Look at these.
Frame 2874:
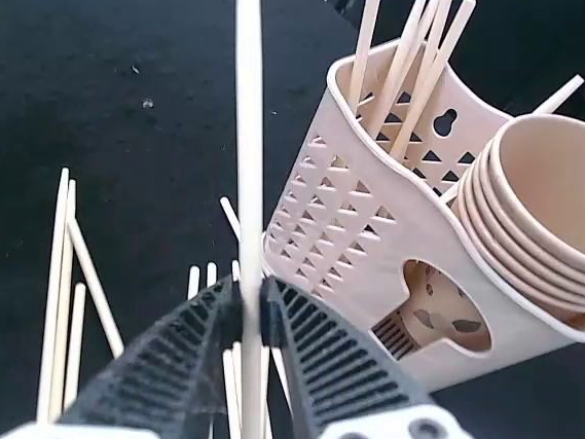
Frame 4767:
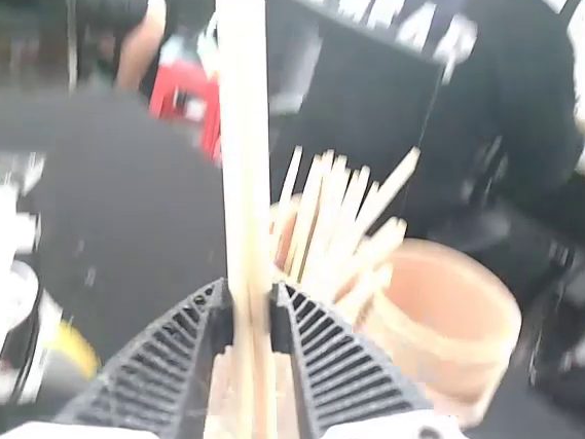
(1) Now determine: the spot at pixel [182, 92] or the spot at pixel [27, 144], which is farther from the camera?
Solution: the spot at pixel [182, 92]
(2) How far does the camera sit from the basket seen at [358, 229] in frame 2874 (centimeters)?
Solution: 22.7 centimetres
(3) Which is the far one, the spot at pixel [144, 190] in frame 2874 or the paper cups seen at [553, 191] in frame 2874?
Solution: the spot at pixel [144, 190] in frame 2874
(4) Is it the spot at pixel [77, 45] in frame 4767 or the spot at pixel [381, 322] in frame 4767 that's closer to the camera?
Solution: the spot at pixel [381, 322] in frame 4767
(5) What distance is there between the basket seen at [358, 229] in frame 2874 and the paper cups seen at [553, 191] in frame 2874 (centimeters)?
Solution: 9.0 centimetres
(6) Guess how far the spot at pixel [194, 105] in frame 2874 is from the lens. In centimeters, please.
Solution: 36.1 centimetres
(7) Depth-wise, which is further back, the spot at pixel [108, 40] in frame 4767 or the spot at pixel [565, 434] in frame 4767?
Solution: the spot at pixel [108, 40] in frame 4767
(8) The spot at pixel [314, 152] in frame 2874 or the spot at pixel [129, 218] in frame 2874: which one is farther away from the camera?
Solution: the spot at pixel [129, 218] in frame 2874
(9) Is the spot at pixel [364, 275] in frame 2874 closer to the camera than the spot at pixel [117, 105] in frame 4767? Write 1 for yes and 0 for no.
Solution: 1
